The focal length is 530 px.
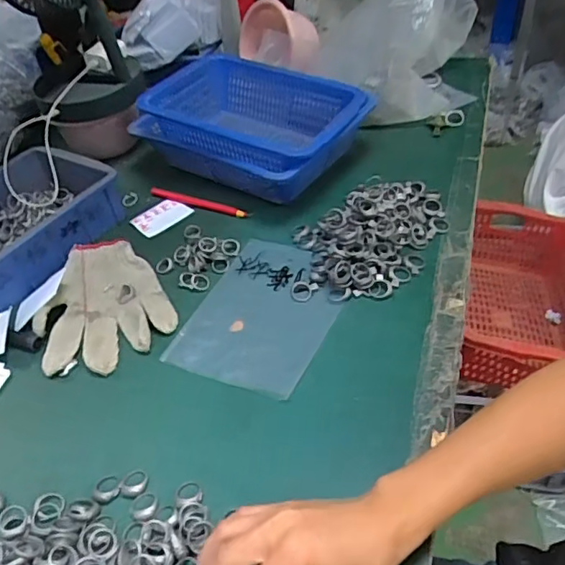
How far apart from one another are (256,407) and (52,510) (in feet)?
0.609

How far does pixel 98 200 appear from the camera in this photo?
27.43 inches

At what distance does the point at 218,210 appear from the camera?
72.2 cm

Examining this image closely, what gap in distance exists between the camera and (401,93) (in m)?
0.835

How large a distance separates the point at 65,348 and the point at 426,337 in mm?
371

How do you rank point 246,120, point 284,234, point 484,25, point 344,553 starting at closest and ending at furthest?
point 344,553 < point 284,234 < point 246,120 < point 484,25

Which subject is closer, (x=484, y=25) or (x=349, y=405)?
(x=349, y=405)

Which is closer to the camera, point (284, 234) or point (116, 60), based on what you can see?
point (284, 234)

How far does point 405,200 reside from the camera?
659mm

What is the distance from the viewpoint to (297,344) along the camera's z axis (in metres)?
0.534

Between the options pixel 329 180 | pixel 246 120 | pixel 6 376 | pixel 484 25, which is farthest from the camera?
pixel 484 25

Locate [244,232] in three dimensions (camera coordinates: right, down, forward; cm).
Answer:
(-4.8, -6.3, 67.9)

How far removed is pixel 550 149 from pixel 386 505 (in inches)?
52.32

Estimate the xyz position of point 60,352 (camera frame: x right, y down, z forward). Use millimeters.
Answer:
(-232, 73, 559)

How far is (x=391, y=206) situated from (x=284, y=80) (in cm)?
30.5

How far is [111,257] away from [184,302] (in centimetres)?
13.1

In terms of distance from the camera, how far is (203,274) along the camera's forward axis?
62.7 centimetres

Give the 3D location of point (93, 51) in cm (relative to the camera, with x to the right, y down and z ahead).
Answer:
(-28.6, -35.0, 81.0)

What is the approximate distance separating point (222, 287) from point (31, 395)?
22.5 centimetres

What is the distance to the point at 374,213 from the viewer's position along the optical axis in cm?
61.1

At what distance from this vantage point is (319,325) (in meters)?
0.547

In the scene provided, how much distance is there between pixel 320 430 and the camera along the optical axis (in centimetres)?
48.1

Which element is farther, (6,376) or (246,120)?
(246,120)
